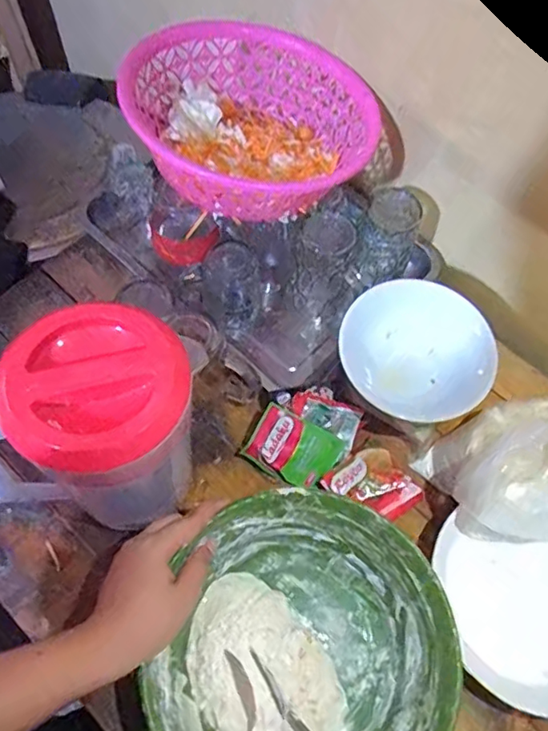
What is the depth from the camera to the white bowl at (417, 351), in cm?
57.3
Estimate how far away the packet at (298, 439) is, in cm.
57.8
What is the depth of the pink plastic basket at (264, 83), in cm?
61.0
